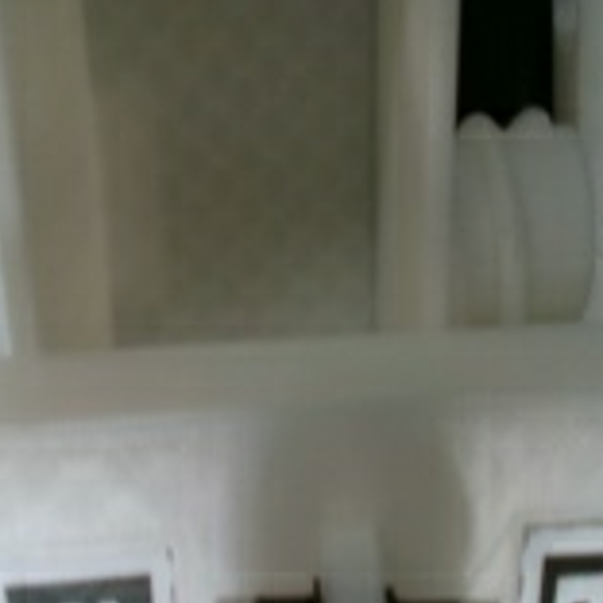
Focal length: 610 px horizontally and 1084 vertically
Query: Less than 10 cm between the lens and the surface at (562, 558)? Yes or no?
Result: yes
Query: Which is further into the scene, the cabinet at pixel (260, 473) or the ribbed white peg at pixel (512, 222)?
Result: Looks like the ribbed white peg.
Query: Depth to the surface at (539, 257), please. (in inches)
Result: 3.8 in.
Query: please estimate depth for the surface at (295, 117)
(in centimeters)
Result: Around 12.9 cm.
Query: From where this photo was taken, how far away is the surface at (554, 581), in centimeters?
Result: Close to 7.8 cm.
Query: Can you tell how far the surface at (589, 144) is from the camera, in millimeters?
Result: The depth is 122 mm.
